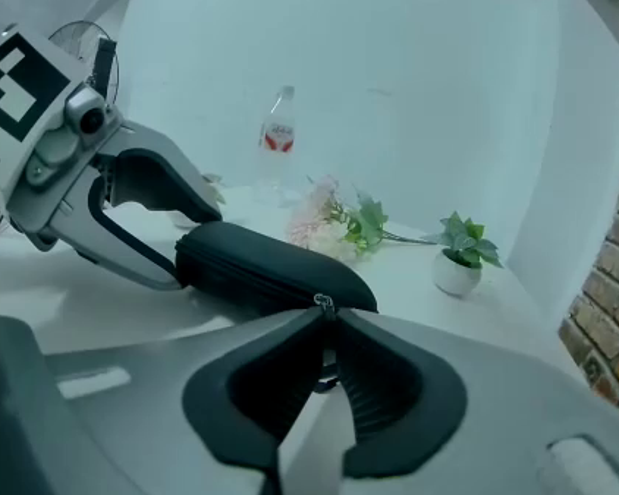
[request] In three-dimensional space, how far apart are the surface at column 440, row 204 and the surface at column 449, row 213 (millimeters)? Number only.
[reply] 32
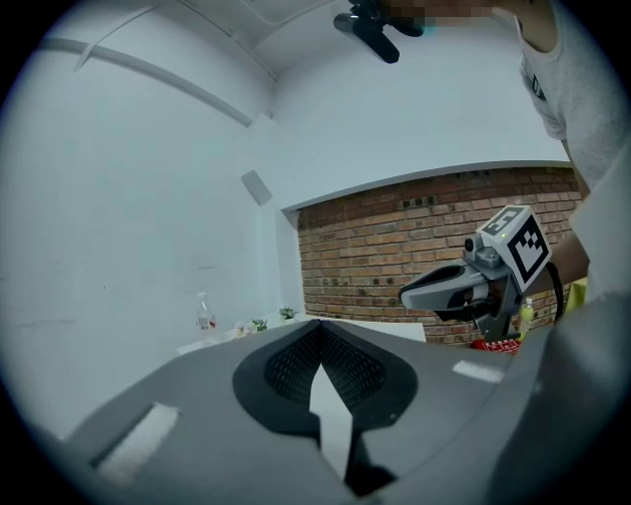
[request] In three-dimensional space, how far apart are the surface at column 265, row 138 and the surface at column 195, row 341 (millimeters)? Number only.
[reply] 1273
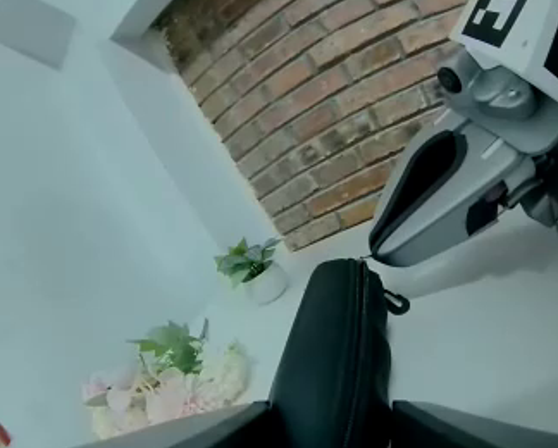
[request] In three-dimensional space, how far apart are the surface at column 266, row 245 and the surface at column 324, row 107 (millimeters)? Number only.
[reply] 379
